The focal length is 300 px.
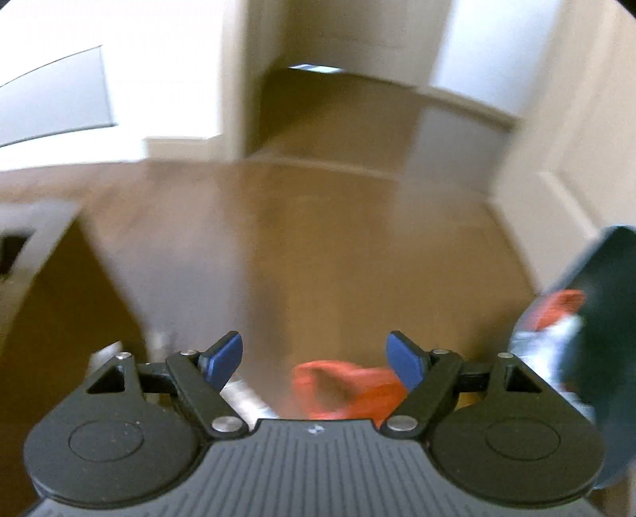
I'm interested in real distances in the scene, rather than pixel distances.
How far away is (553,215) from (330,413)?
2.087 feet

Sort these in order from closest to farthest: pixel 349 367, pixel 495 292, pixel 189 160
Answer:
pixel 349 367 < pixel 495 292 < pixel 189 160

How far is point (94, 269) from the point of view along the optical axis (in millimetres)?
475

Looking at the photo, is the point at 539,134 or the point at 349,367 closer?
the point at 349,367

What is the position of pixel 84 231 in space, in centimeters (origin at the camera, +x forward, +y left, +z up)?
(53.1, 54.0, 8.2)

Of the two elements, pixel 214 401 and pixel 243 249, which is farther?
pixel 243 249

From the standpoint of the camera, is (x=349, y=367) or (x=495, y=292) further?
(x=495, y=292)

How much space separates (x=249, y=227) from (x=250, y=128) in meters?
0.332

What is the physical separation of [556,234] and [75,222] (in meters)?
1.139

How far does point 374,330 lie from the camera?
464 mm

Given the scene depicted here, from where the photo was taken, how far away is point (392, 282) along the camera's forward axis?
0.527 metres

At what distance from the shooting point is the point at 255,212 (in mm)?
600

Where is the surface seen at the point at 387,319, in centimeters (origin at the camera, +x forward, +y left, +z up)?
(47.9, -11.3, -8.7)

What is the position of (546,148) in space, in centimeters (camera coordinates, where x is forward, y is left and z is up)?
(52.3, -55.2, 28.6)

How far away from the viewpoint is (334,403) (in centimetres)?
38.1

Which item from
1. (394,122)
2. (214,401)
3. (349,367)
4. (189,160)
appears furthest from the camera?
(394,122)

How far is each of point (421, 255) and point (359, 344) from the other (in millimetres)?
239

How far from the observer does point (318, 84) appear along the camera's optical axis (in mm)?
1147

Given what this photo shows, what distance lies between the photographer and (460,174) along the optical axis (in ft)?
2.610

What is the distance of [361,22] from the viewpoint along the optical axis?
1.208m

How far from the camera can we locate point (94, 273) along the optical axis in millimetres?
468

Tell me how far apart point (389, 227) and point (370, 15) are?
1.391 meters

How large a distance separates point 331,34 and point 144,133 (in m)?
1.237
